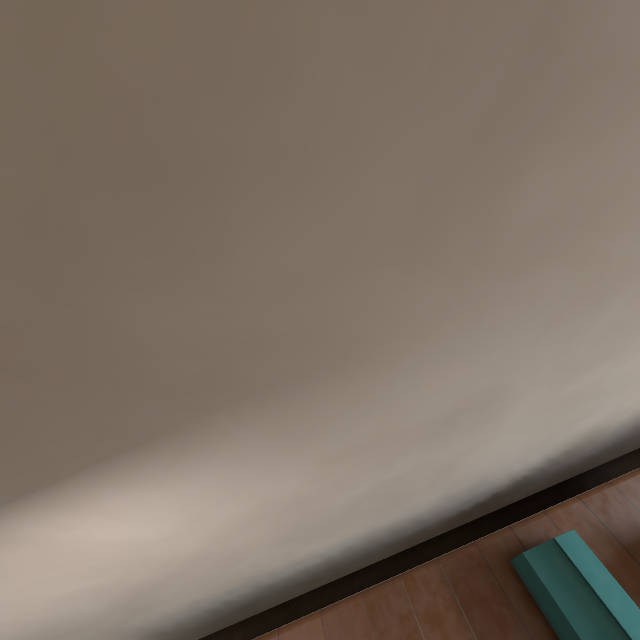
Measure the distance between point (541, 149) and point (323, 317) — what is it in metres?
0.305

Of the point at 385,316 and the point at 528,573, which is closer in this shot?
the point at 385,316

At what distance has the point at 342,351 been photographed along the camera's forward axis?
0.418 metres

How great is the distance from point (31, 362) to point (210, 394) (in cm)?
18.7

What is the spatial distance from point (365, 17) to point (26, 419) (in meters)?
0.519

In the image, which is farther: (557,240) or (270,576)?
(270,576)

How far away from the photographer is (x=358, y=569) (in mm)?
1518

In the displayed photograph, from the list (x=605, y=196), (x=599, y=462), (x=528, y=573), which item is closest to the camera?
(x=605, y=196)

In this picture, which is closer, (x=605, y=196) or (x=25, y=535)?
(x=605, y=196)

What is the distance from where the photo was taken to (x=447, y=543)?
154.8 cm

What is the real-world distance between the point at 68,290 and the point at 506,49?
0.440 m

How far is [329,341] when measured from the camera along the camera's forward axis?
0.398 m

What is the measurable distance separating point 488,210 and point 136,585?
3.772ft

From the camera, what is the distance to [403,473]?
2.660 feet

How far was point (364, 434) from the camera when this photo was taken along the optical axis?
0.597 meters

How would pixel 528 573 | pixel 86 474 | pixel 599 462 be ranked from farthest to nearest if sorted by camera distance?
pixel 599 462, pixel 528 573, pixel 86 474

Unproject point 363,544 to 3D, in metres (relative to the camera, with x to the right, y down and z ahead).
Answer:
(0.184, 0.949, 1.201)

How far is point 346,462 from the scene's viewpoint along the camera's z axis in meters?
0.656

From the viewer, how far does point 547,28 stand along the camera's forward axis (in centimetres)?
24.2

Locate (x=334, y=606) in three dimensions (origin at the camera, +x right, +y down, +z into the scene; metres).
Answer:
(0.047, 0.923, 0.915)

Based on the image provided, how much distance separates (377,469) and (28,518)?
677 mm

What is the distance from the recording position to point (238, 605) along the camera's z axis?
4.019 ft

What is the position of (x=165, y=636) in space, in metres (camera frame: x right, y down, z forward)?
(-0.646, 1.323, 1.188)
